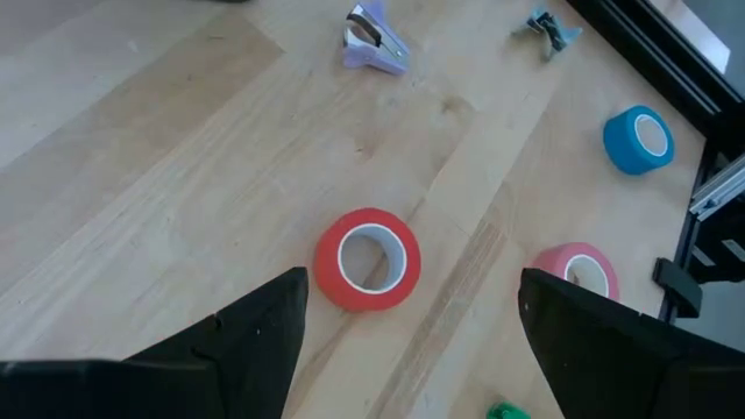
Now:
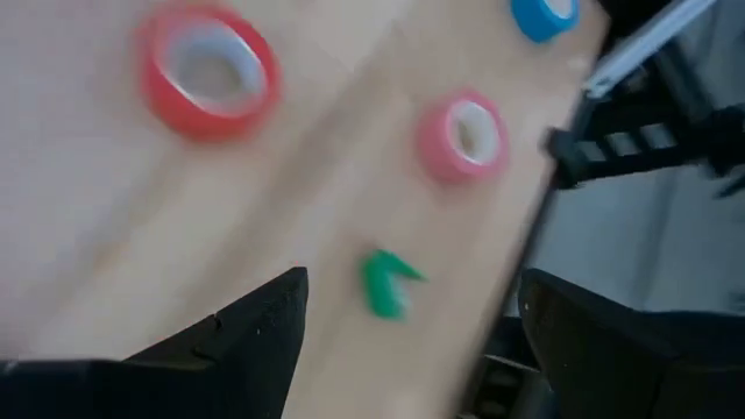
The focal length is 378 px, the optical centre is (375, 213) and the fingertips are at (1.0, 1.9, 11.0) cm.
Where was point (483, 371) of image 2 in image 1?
out of view
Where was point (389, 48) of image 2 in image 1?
[499, 206]
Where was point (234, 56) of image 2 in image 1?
[386, 247]
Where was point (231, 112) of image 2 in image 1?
[380, 289]
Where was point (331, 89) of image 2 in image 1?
[456, 253]
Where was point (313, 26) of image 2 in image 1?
[439, 199]
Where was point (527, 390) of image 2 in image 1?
out of view
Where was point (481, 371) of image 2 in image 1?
out of view
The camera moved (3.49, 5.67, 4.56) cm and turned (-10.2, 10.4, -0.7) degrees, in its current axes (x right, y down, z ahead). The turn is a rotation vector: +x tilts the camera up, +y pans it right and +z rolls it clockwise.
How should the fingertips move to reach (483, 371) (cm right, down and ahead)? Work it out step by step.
Match in image 1: out of view, so can't triangulate
Depth ≈ 25.2 cm
Right of the camera = (x - centre x) * depth / focal length = (483 - 375) * 25.2 / 378 = 7.2 cm
Down from the camera = (y - centre y) * depth / focal length = (371 - 213) * 25.2 / 378 = 10.5 cm
Offset = (right, down, depth) - fingertips = (7.2, 10.5, 25.2) - (1.0, 1.9, 11.0) = (6.2, 8.6, 14.2) cm
Is that point where the fingertips would close? no
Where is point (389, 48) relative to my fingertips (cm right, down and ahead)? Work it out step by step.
Match in image 1: (499, 206)
Lens distortion: small
With the camera's turn undone = (499, 206) rotated by (10.2, -10.4, 0.7) degrees = (428, 140)
Shift in y = 140 - 48 = 92 px
Pixels from centre = 140 - 213 = -73 px
Depth = (focal length * move down - pixels from centre * move ahead) / shift = (378 * 5.67 - (-73) * 4.56) / 92 = (2143.26 - (-332.88)) / 92 = 2476.14 / 92 = 26.9 cm
Right of the camera = (x - centre x) * depth / focal length = (389 - 375) * 26.9 / 378 = 1.0 cm
Down from the camera = (y - centre y) * depth / focal length = (48 - 213) * 26.9 / 378 = -11.7 cm
Offset = (right, down, depth) - fingertips = (1.0, -11.7, 26.9) - (1.0, 1.9, 11.0) = (0.0, -13.6, 15.9) cm
Is that point where the fingertips would close? no
